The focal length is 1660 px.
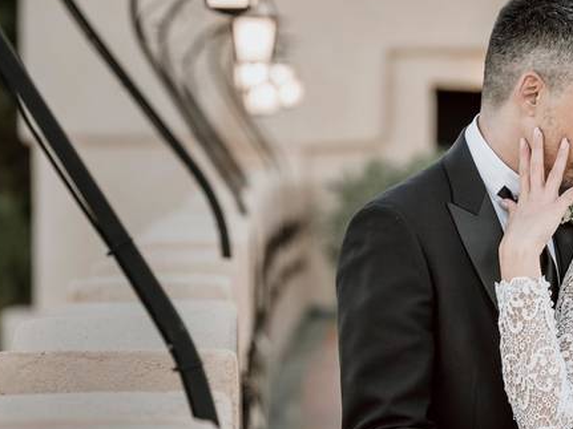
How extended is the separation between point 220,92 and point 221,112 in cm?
26

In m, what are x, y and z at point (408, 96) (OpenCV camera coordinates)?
(1.45, -1.40, 19.64)

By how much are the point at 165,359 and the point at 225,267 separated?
2.55 metres

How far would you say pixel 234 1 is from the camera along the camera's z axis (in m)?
7.07

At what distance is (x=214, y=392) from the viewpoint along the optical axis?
11.6ft

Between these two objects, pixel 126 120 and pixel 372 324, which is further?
pixel 126 120

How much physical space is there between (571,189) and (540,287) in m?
0.23

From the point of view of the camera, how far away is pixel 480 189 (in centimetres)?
346

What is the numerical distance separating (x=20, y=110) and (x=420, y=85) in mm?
16400

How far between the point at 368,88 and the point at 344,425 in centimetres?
1630

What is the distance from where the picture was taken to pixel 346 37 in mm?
19446

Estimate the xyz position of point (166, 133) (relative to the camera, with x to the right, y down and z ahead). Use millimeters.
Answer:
(-493, -335, 6894)

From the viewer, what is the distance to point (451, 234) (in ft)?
11.1

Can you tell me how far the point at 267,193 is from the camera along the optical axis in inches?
564

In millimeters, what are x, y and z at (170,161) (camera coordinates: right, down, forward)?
(-1361, -627, 19688)

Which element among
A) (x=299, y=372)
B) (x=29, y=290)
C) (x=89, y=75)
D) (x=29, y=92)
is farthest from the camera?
(x=29, y=290)

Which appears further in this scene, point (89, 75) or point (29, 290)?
point (29, 290)

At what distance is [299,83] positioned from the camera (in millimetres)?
19291

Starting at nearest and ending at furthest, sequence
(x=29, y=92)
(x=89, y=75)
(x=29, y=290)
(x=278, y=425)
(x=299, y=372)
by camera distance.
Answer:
(x=29, y=92) < (x=278, y=425) < (x=299, y=372) < (x=89, y=75) < (x=29, y=290)

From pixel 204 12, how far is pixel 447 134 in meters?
3.39

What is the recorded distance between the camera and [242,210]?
9.88 m

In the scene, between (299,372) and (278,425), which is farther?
(299,372)

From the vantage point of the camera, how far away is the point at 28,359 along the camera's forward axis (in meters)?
3.58
